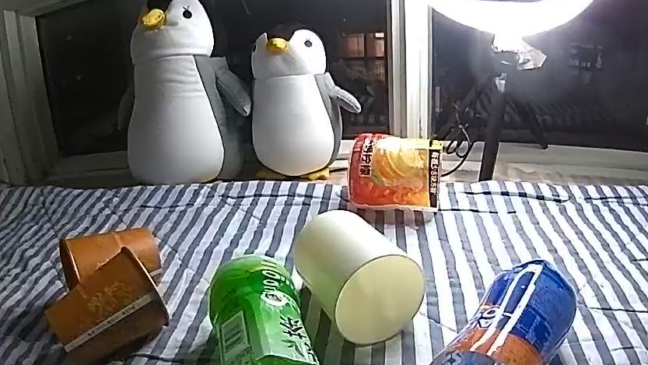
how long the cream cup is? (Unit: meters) 0.115 meters or so.
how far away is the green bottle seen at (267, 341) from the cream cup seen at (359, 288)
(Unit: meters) approx 0.084 meters
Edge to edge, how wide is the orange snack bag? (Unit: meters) Looks like 0.101 meters.
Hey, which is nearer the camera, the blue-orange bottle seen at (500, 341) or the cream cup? Closer: the blue-orange bottle
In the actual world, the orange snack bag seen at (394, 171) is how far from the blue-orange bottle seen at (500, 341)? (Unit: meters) Straight line: 0.282 meters.
